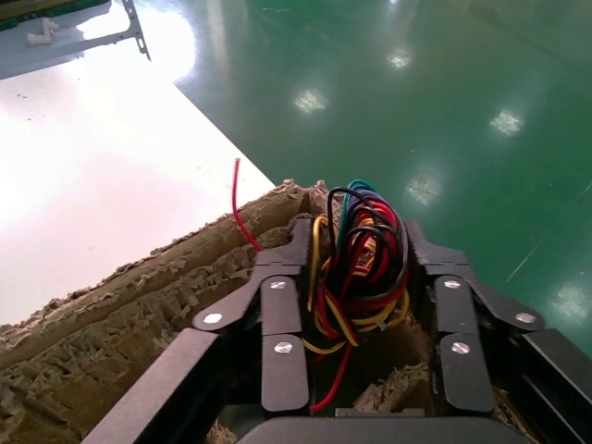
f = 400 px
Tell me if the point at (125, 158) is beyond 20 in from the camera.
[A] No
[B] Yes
B

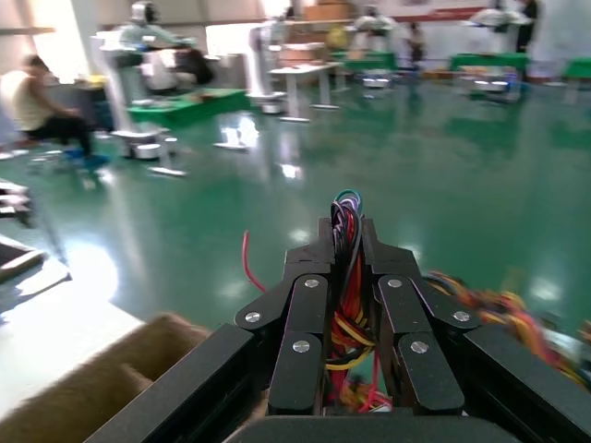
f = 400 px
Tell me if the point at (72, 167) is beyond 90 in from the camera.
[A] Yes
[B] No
A

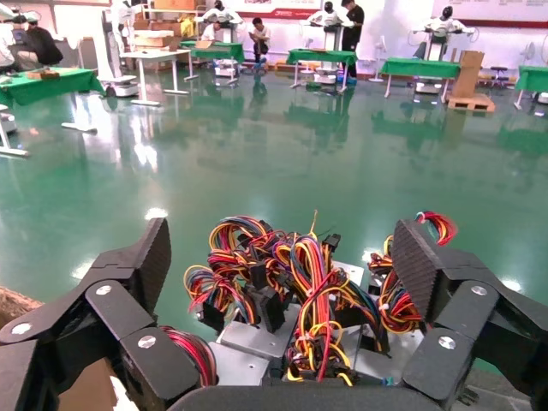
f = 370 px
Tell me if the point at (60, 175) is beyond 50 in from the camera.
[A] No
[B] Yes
B

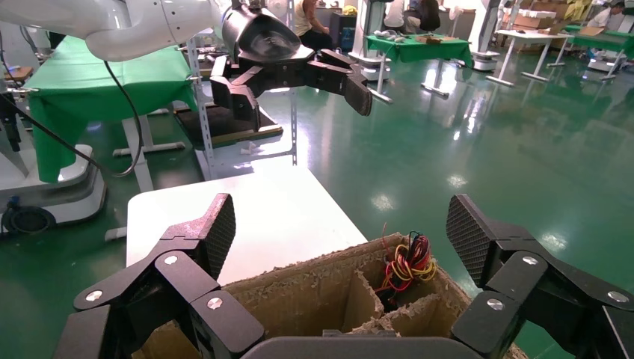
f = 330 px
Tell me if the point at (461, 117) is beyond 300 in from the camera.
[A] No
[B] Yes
A

